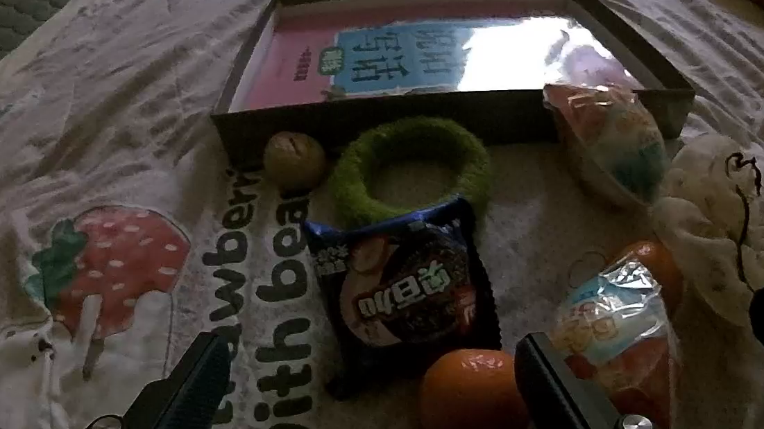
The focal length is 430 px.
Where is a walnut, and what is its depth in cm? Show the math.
Pixel: (294, 159)
Endpoints: (281, 131), (307, 191)
Size in the image = sqrt((307 - 281)**2 + (191 - 131)**2) = 65 px
Physical size ~ 3.4 cm
Depth = focal length * physical size / size in the image = 430 * 3.4 / 65 = 22.5 cm
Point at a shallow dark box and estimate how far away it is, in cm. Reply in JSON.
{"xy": [452, 112], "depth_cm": 21.4}
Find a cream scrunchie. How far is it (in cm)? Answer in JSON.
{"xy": [709, 220], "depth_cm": 13.0}
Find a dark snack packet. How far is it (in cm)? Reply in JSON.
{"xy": [404, 296], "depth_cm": 14.5}
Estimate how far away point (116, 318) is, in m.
0.170
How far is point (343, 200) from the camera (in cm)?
18.5
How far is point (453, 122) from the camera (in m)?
0.217
